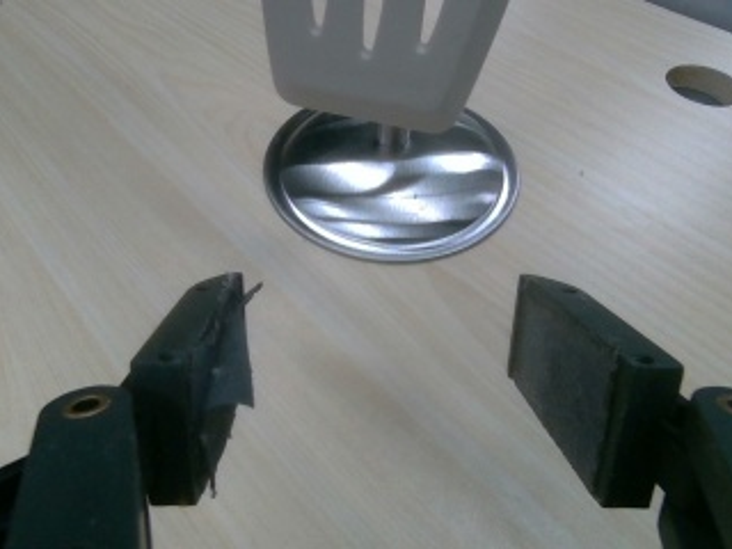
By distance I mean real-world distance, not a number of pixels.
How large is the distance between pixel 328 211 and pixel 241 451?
130 millimetres

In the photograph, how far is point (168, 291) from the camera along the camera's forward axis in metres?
0.237

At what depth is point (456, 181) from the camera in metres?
0.282

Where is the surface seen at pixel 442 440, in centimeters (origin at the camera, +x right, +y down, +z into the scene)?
(3.1, 6.7, 20.4)

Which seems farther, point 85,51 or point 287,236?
point 85,51

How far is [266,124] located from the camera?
1.027ft

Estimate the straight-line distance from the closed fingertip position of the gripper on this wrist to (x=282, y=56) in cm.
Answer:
8.8

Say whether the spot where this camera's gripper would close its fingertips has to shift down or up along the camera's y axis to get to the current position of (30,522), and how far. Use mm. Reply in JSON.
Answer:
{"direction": "down", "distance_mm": 18}

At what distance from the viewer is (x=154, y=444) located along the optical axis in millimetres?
68

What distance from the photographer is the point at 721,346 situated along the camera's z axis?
0.773 feet

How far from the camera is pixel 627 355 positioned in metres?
0.073

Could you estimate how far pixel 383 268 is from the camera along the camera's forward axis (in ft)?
0.827

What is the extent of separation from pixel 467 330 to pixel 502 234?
0.064 m

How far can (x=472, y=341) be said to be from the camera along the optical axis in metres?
0.230

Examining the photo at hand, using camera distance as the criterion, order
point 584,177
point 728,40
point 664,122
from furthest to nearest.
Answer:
point 728,40, point 664,122, point 584,177

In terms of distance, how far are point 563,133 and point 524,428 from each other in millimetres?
196

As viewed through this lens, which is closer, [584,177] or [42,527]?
[42,527]

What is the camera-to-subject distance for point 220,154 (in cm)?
29.5

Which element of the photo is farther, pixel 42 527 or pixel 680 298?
pixel 680 298

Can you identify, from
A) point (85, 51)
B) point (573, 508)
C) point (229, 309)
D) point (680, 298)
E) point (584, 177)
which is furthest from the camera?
point (85, 51)

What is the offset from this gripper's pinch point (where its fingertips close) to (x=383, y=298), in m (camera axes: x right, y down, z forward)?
(0.007, 0.005, 0.129)

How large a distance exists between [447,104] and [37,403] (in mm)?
203

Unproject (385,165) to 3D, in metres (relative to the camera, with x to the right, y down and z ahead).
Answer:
(0.011, -0.062, 0.285)

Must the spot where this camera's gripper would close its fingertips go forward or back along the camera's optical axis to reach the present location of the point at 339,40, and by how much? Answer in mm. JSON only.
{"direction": "forward", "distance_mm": 35}

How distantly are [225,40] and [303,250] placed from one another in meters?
0.213

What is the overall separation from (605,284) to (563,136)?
113mm

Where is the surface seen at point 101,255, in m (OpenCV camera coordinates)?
(-0.137, -0.010, 0.248)
